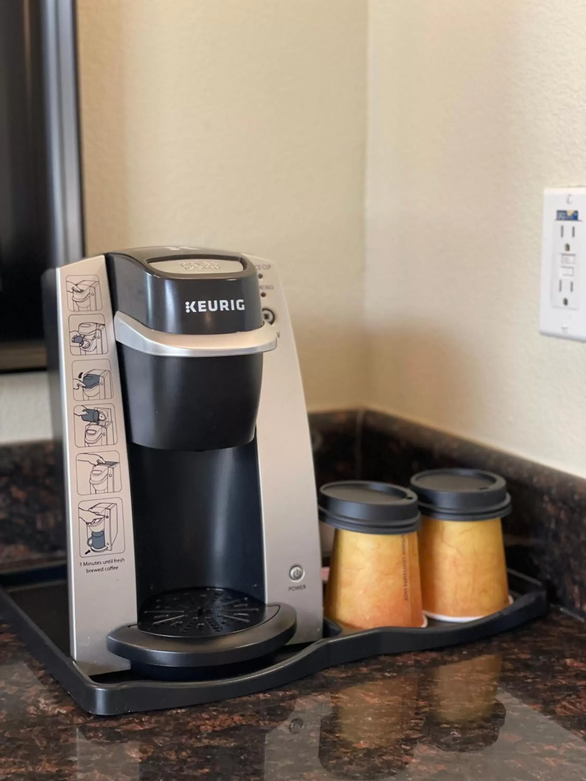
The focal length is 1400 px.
> How wide should I open the fingers to get around the black and silver coffee maker at x=181, y=462? No need to be exact.
17 centimetres.
> Quick check: how far is the black and silver coffee maker at x=181, y=462 from the disposable paper cup at x=373, y=554? No need to be exact.
15 centimetres.
> What's the end-to-end length of the disposable paper cup at x=373, y=554? No need to be exact.
10 centimetres.
